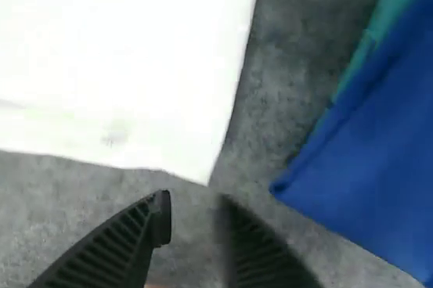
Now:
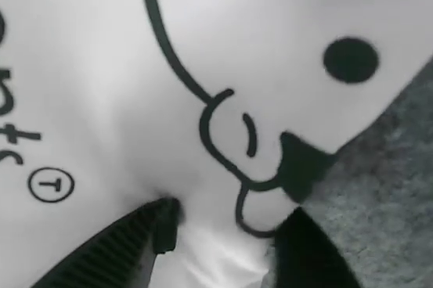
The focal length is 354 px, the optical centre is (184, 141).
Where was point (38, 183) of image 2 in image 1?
out of view
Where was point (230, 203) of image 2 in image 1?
out of view
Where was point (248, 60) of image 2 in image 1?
out of view
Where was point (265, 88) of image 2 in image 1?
out of view
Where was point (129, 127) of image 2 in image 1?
out of view
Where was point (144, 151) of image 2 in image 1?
out of view
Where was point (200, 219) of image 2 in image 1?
out of view
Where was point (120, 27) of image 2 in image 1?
out of view
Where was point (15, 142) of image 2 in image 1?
out of view
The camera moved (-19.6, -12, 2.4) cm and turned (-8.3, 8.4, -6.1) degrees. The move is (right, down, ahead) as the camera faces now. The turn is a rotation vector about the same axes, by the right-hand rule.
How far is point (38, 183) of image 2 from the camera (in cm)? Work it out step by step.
Same point in image 1: out of view, so can't triangulate
Depth ≈ 12.6 cm
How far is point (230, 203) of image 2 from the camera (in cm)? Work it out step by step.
Same point in image 1: out of view, so can't triangulate
Depth ≈ 12.1 cm
